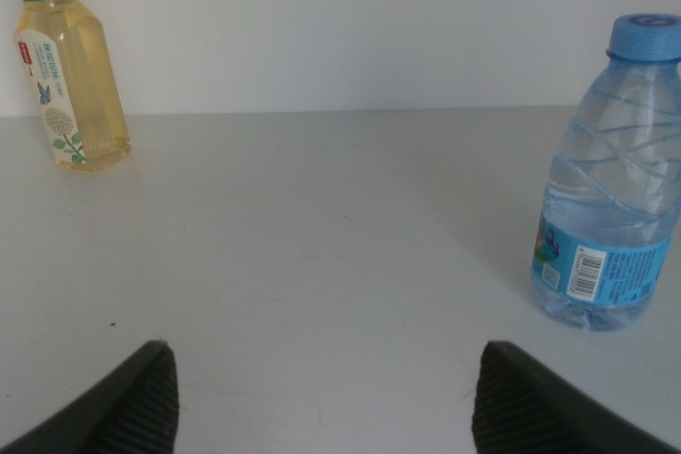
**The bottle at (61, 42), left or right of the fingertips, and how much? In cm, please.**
20.1 cm left

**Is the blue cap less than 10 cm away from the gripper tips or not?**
nope

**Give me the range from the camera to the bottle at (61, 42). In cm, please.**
46.7 cm

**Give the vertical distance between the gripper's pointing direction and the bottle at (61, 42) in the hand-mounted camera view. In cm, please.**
4.9 cm up

